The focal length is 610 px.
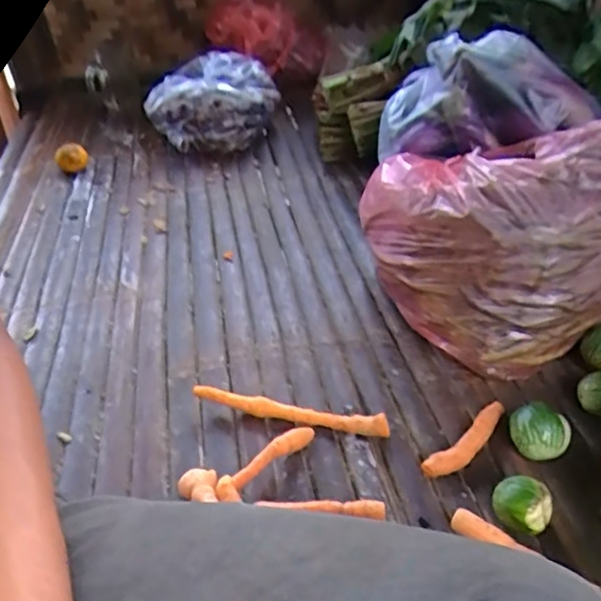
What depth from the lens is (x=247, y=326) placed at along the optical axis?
658 millimetres

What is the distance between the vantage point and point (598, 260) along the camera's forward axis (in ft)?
1.66

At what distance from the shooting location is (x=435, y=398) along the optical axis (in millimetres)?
542

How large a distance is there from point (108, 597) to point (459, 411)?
1.112 feet

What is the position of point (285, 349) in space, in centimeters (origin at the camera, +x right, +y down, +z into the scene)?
(-1.5, 5.0, 61.9)

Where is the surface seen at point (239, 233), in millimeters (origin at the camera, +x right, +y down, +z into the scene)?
(-82, -89, 817)

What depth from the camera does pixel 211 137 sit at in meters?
1.01

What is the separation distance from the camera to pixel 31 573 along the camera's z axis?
238mm

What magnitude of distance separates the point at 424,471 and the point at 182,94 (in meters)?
0.79

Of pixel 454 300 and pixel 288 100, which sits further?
pixel 288 100

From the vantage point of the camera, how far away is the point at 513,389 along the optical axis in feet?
1.82

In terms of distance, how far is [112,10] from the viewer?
1269 millimetres

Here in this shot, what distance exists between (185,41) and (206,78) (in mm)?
365

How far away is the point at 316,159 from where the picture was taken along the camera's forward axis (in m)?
0.99

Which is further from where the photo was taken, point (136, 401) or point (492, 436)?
point (136, 401)

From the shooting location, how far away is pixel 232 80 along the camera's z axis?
3.436ft

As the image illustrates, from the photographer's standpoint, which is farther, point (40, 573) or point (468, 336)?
point (468, 336)

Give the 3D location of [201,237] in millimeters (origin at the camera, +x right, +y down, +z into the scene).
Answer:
(-132, -83, 811)

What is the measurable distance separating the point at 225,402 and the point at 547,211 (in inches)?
12.51

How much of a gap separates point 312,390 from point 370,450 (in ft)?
0.29

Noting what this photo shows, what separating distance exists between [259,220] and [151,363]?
302 millimetres

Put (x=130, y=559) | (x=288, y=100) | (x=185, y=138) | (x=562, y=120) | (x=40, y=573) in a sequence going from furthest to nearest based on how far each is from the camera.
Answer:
(x=288, y=100)
(x=185, y=138)
(x=562, y=120)
(x=130, y=559)
(x=40, y=573)

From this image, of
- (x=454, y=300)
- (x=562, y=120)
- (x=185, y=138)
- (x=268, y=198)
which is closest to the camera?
(x=454, y=300)
